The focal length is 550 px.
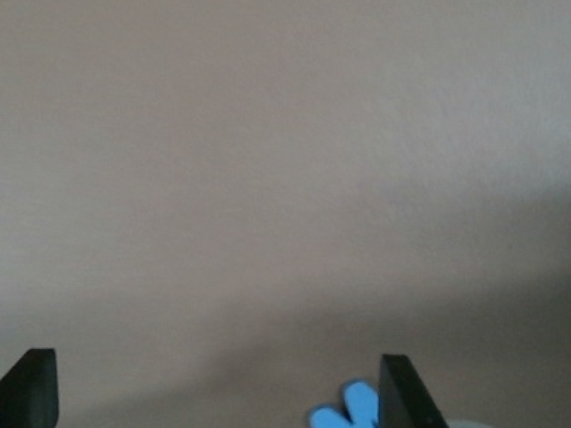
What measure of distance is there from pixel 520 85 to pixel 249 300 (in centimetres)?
16.8

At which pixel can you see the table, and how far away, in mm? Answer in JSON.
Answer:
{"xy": [178, 182], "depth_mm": 257}

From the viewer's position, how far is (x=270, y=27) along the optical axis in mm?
262

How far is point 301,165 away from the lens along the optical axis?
0.262m

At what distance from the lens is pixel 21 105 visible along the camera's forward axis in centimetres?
25.2

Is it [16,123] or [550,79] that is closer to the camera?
[16,123]

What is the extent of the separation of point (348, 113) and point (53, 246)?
0.153 m

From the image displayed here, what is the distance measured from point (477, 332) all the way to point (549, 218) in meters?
0.065

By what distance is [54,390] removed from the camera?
15.3cm

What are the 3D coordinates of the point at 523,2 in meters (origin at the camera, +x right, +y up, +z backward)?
(0.119, 0.106, -0.272)

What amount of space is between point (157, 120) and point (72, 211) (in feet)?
0.191

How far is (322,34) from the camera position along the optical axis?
264 mm

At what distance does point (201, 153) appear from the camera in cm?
25.8

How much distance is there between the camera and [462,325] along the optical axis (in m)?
0.266

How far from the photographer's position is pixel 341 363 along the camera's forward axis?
0.855 feet

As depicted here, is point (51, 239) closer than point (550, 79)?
Yes

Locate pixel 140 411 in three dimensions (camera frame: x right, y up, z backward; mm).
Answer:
(-66, -90, -253)
